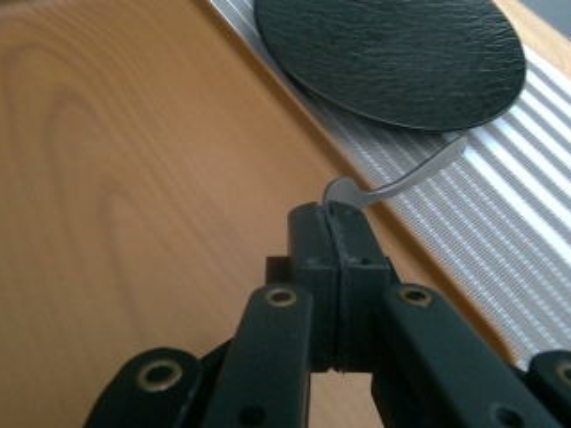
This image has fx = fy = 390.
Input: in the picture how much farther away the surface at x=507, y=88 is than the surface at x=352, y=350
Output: 7.7 inches
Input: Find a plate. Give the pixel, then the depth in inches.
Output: x=393, y=54, 11.2 inches
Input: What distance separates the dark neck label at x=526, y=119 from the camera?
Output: not in this picture
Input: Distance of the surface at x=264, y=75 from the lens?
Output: 10.1 inches
